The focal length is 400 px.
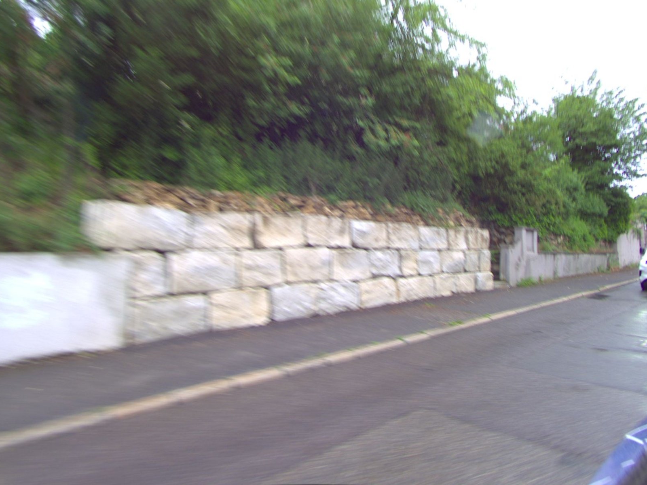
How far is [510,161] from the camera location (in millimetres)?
16782

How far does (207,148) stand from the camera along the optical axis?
26.1ft

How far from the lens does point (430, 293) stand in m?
11.0

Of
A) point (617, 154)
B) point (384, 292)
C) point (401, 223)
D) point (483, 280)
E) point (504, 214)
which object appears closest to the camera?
point (384, 292)

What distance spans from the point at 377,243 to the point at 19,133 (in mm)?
7504

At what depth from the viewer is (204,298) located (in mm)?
6650

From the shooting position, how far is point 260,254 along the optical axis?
7.56 m

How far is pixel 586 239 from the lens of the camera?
2062 cm

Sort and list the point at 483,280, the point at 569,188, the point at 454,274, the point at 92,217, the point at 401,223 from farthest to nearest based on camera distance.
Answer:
the point at 569,188, the point at 483,280, the point at 454,274, the point at 401,223, the point at 92,217

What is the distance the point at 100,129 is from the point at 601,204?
23.6m

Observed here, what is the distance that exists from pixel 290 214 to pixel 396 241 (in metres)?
3.51

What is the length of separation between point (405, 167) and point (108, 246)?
28.2 ft

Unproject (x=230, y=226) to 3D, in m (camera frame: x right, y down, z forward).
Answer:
(-1.69, -0.28, 7.27)

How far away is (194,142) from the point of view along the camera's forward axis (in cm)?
791

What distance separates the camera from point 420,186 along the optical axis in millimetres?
13181

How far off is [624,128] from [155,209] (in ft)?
88.7

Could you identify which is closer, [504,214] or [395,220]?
[395,220]

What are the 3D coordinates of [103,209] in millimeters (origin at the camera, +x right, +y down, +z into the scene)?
(-3240, -460, 5855)

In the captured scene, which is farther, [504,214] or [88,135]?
[504,214]

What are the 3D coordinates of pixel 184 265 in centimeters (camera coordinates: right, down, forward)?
(-226, 36, 650)

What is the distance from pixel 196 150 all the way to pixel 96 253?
118 inches

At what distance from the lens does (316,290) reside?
27.3 ft

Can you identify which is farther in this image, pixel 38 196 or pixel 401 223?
pixel 401 223
